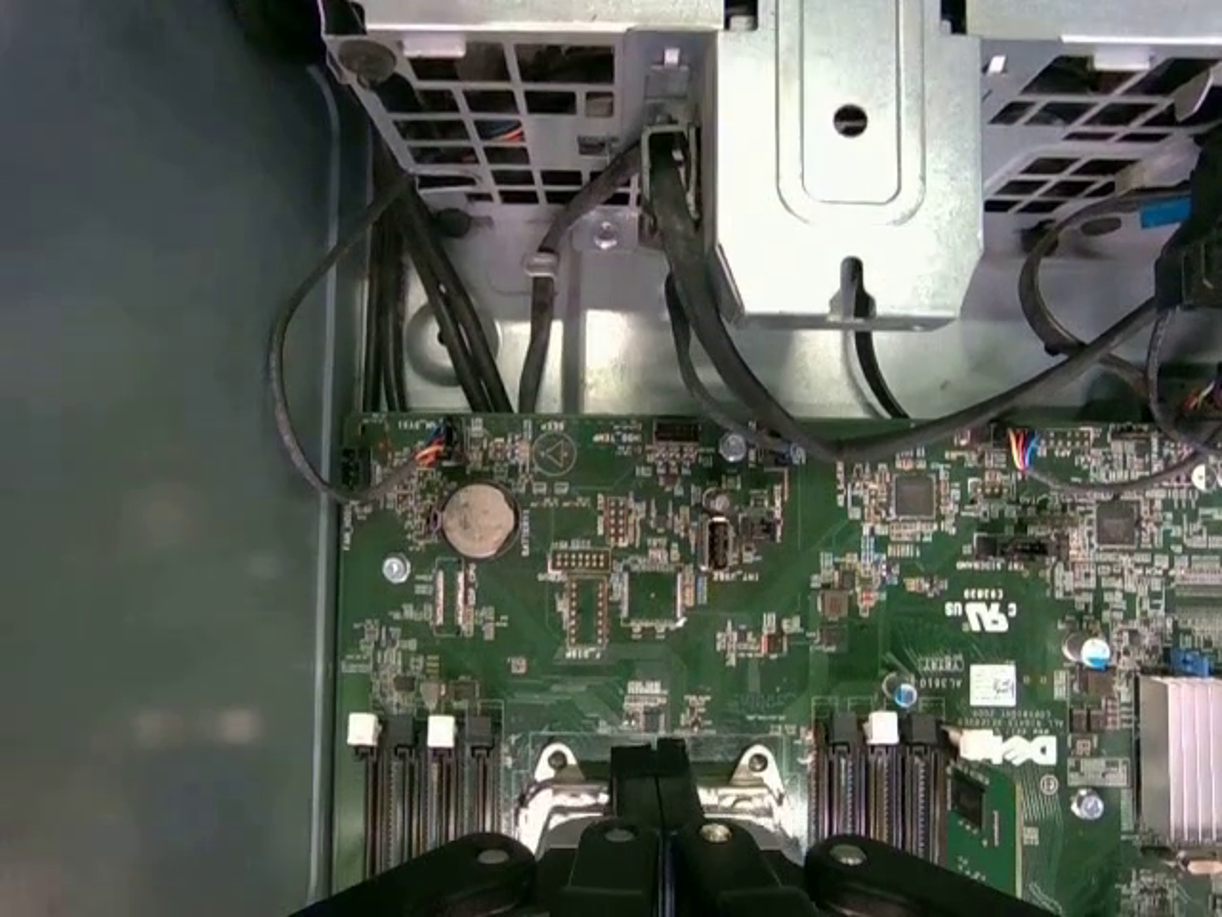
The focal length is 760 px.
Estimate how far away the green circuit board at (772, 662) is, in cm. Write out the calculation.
Actual span ≈ 22.5 cm
Edge pixels: (338, 646), (1136, 676)
Span in the image = √((1136 − 338)² + (676 − 646)²) = 799 px
Distance = focal length × actual span / span in the image = 760 × 22.5 / 799 = 21.4 cm
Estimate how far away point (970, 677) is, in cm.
21.2
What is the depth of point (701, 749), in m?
0.210
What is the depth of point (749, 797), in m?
0.204
